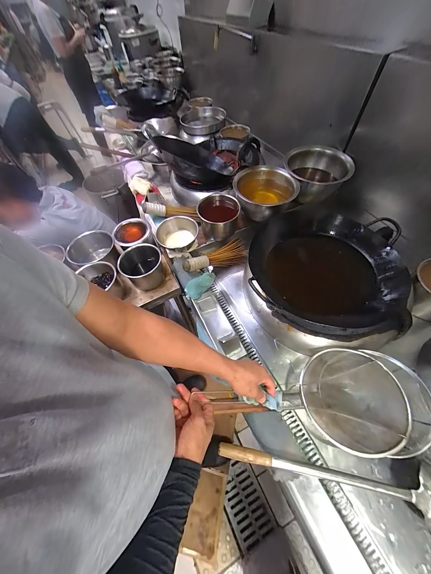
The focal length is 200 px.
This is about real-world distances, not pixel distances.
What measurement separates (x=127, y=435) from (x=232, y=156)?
1.39 m

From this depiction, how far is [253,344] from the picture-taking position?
684 mm

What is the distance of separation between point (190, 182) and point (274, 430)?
107.8 cm

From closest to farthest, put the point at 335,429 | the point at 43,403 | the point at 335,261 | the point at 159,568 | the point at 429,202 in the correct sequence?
1. the point at 43,403
2. the point at 159,568
3. the point at 335,429
4. the point at 335,261
5. the point at 429,202

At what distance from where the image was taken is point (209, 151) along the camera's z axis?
3.930 feet

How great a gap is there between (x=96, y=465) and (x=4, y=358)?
0.15m

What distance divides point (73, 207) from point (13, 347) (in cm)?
103.7

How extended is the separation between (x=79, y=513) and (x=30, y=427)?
0.317 ft

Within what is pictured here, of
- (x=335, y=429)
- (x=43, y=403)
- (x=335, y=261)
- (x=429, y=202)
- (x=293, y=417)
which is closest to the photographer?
(x=43, y=403)

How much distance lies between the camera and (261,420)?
0.52 m

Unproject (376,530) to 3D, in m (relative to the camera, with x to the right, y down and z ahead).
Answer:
(0.367, 0.554, 0.444)

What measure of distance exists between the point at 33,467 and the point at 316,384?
0.58 metres

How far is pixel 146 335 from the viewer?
357 millimetres

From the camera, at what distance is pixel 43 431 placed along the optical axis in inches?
6.69

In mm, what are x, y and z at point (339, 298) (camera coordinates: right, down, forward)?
(442, 42, 697)

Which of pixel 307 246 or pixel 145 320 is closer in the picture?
pixel 145 320

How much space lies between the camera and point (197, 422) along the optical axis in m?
0.38

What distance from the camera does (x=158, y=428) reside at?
30.9 cm

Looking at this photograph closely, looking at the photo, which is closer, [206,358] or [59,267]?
[59,267]

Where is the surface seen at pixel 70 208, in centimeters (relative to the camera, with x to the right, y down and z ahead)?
(-69.3, -37.7, 93.4)

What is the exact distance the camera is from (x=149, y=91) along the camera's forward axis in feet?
5.90

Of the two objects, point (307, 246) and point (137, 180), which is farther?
point (137, 180)

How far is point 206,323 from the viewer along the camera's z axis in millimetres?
646
